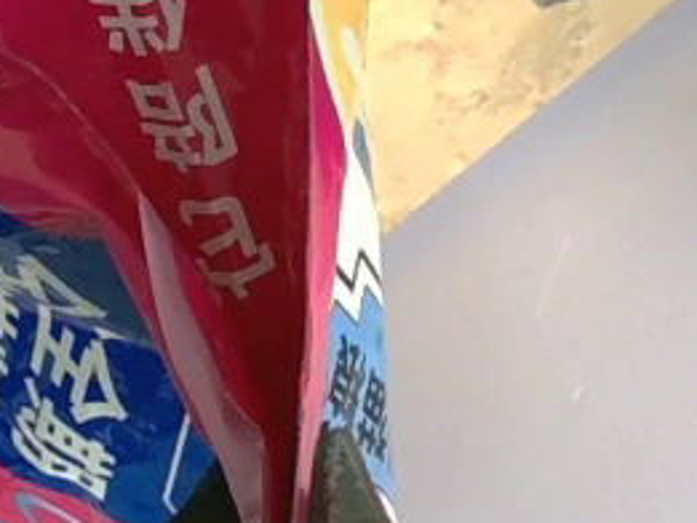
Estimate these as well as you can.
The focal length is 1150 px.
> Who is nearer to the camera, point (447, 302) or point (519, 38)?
Point (519, 38).
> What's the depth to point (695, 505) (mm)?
740 mm.
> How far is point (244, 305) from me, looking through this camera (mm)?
118 mm.
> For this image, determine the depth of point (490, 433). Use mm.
802 mm.
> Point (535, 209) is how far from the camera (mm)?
813 mm.
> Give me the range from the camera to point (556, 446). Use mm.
782 mm.
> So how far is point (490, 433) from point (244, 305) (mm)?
703 mm.
